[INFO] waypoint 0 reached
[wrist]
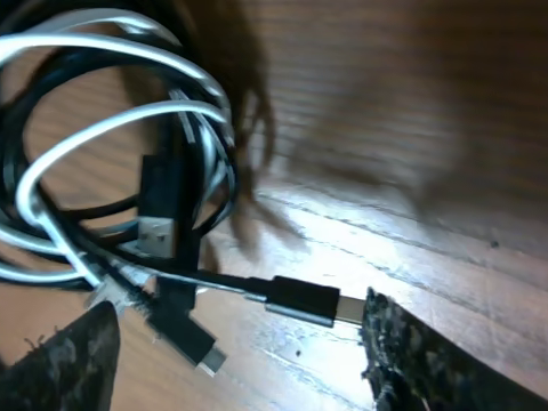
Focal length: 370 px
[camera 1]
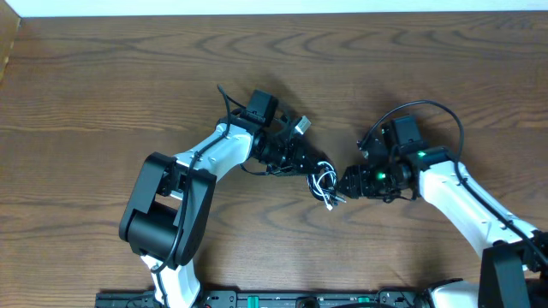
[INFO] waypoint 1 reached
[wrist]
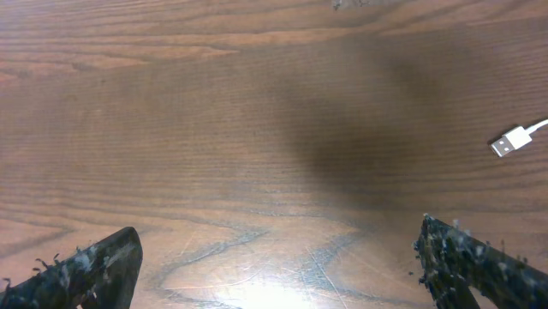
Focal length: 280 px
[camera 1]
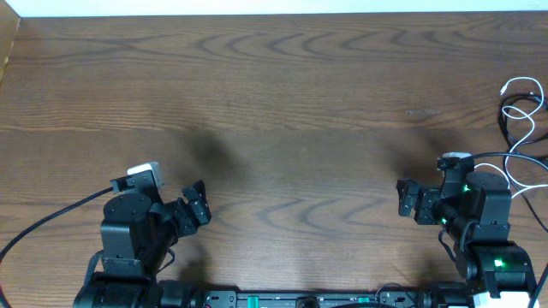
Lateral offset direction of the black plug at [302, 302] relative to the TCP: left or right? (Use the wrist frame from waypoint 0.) I'm going with right.
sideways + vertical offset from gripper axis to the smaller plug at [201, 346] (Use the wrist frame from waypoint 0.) Shift 0.8cm to the left and 1.2cm down.
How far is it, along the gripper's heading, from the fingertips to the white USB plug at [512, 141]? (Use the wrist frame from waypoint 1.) Roughly 12.9cm.
